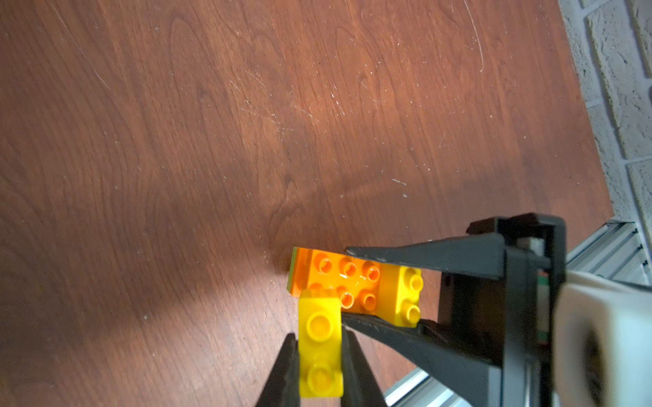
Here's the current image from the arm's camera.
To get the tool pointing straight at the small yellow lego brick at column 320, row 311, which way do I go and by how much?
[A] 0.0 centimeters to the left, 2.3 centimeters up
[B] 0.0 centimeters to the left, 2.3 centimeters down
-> [A] 0.0 centimeters to the left, 2.3 centimeters up
